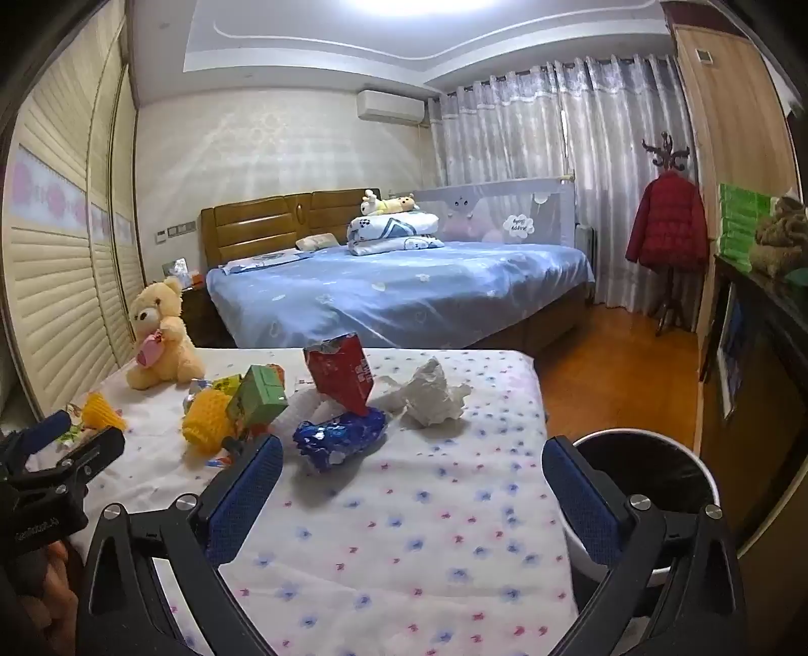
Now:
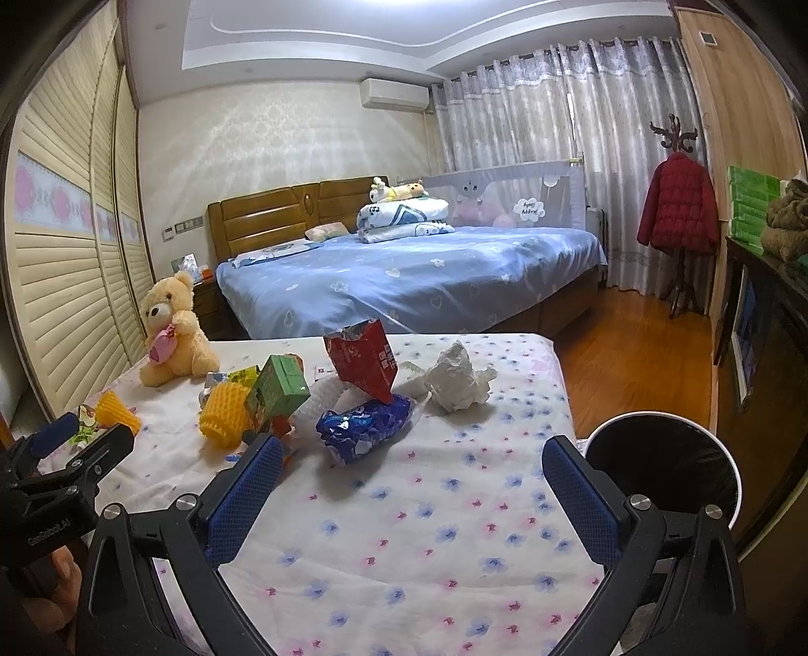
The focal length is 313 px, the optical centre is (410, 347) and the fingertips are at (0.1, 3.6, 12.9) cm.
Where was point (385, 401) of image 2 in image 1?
[359, 414]
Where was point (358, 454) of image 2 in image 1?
[332, 464]
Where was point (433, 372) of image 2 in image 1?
[409, 387]
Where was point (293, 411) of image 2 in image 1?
[271, 420]
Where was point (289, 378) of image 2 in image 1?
[268, 388]
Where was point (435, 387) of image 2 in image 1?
[410, 401]
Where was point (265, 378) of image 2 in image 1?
[246, 387]
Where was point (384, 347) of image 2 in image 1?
[361, 361]
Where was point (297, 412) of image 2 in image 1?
[276, 421]
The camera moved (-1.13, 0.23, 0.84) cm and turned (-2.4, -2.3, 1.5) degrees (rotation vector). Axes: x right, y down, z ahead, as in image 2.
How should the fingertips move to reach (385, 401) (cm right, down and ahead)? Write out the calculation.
In image 1: (359, 414)
Lens distortion: small
Corrected for the turn = (359, 414) rotated by (2.4, 2.3, -1.5) degrees = (374, 401)
Disparity in x = 374 − 385 = -11 px
Pixels from centre = 374 − 410 = -36 px
Depth = (focal length × move right − pixels from centre × move ahead) / disparity = (313 × (-1.13) − (-36) × 0.84) / (-11) = (-353.69 − (-30.24)) / (-11) = -323.45 / (-11) = 29.4 cm
Right of the camera = (x − centre x) × depth / focal length = (385 − 410) × 29.4 / 313 = -2.3 cm
Down from the camera = (y − centre y) × depth / focal length = (401 − 347) × 29.4 / 313 = 5.1 cm
From the fingertips = (right, down, depth) − fingertips = (-2.3, 5.1, 29.4) − (0.1, 3.6, 12.9) = (-2.4, 1.5, 16.5) cm
Would the fingertips close on that exact spot? no
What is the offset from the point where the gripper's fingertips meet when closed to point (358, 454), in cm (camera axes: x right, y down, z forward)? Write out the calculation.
In image 1: (332, 464)
Lens distortion: small
Corrected for the turn = (332, 464) rotated by (2.4, 2.3, -1.5) degrees = (349, 450)
Disparity in x = 349 − 358 = -9 px, too small to triangulate
Depth ≈ 25.7 cm
Right of the camera ≈ -4.5 cm
Down from the camera ≈ 9.3 cm
From the fingertips = (right, down, depth) − fingertips = (-4.5, 9.3, 25.7) − (0.1, 3.6, 12.9) = (-4.6, 5.7, 12.8) cm
Would the fingertips close on that exact spot? no
